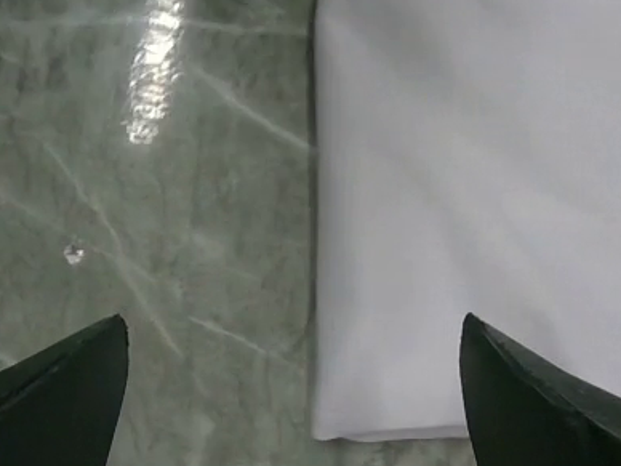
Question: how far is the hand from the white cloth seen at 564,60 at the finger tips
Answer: 16.9 centimetres

